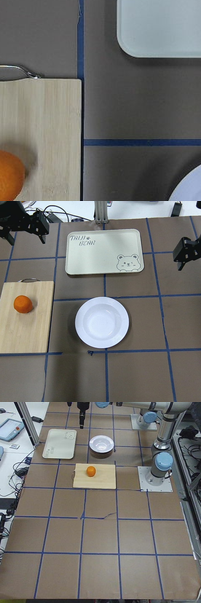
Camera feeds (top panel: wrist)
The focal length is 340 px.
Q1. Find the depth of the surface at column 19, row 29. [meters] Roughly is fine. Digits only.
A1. 0.50

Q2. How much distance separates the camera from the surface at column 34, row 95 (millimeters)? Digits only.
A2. 487

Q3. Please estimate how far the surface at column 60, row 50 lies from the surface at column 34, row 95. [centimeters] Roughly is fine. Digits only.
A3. 8

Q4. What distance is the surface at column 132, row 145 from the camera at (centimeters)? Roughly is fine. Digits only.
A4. 51

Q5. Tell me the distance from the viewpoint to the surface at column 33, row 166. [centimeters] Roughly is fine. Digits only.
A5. 49

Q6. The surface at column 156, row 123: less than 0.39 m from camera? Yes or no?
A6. No.

